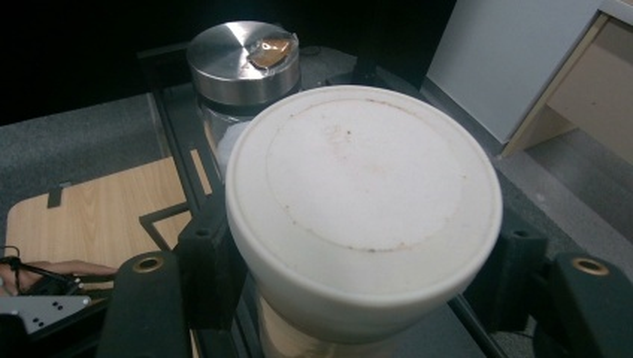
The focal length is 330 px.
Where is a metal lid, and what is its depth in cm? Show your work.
Pixel: (233, 82)
Endpoints: (190, 66), (298, 60)
Apparent size = √((298 - 190)² + (66 - 60)²) = 108 px
True size ≈ 5.6 cm
Depth = focal length · true size / apparent size = 330 · 5.6 / 108 = 17.1 cm
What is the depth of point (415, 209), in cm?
6.5
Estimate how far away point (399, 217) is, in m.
0.064
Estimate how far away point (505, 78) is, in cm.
136.0
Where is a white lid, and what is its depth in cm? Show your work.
Pixel: (363, 194)
Endpoints: (227, 192), (499, 192)
Apparent size = 499 - 227 = 272 px
True size ≈ 5.7 cm
Depth = focal length · true size / apparent size = 330 · 5.7 / 272 = 6.9 cm
